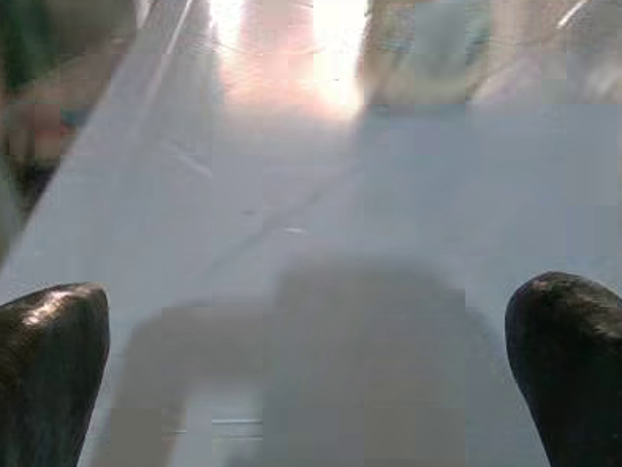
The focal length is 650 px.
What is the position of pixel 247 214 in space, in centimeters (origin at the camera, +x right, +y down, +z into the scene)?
(-2.3, -0.7, 22.9)

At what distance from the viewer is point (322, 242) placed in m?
0.214

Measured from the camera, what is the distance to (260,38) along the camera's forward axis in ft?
1.309

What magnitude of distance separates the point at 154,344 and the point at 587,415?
0.118 m

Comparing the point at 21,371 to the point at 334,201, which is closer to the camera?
the point at 21,371

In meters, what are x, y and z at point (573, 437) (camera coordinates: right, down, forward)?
(0.035, 0.027, 0.086)

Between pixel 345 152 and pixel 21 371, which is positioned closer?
pixel 21 371

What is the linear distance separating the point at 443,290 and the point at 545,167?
0.094 m

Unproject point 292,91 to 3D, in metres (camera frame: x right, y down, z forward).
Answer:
(-0.010, -0.070, 0.324)

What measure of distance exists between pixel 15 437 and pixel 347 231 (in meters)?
0.161

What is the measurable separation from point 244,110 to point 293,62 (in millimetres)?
68

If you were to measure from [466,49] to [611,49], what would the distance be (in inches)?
2.74

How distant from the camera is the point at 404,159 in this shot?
0.265 meters

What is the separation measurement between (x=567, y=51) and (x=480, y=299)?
7.77 inches

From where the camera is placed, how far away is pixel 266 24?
42.4cm

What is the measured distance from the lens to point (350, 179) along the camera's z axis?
0.250 metres

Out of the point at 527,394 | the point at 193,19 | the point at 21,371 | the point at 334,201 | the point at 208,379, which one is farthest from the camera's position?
the point at 193,19

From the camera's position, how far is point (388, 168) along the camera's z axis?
0.257 m

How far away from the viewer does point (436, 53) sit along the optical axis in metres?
0.297

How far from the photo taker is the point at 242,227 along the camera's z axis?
0.729 ft

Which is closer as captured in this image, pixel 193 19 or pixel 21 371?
pixel 21 371

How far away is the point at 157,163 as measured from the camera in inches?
10.34

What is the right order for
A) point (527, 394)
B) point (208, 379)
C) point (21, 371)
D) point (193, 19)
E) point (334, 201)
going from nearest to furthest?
point (21, 371) < point (527, 394) < point (208, 379) < point (334, 201) < point (193, 19)
